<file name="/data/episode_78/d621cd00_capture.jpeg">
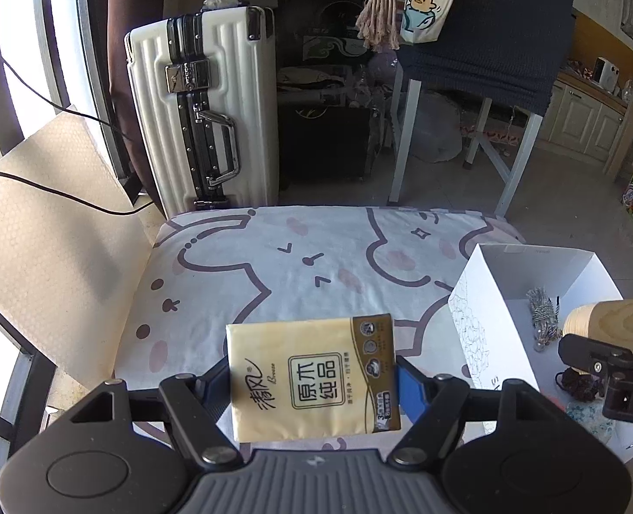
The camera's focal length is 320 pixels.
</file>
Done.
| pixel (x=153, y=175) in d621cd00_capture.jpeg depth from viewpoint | 21.5 inches |
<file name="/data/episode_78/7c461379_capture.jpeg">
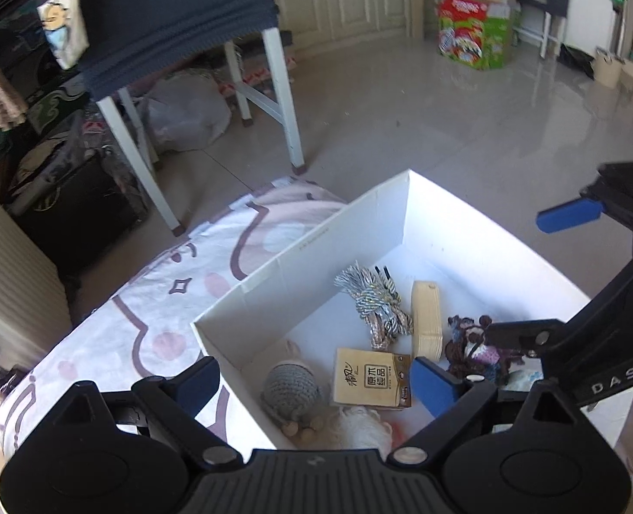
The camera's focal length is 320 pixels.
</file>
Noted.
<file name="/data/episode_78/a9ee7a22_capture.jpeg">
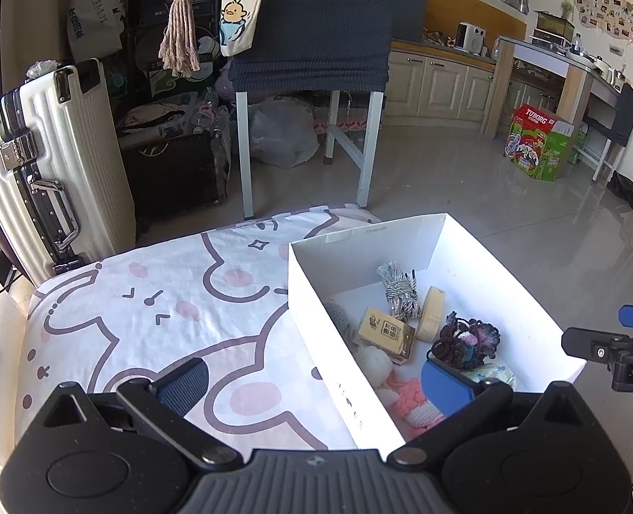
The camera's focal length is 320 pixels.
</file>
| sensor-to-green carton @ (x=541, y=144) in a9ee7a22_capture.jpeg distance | 50.8 inches |
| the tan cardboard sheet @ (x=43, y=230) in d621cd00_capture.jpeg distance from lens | 11.4 inches |
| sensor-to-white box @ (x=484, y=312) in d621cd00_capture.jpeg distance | 13.3 inches |
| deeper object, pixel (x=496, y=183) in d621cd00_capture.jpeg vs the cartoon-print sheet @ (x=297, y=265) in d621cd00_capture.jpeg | Pixel (x=496, y=183) in d621cd00_capture.jpeg |
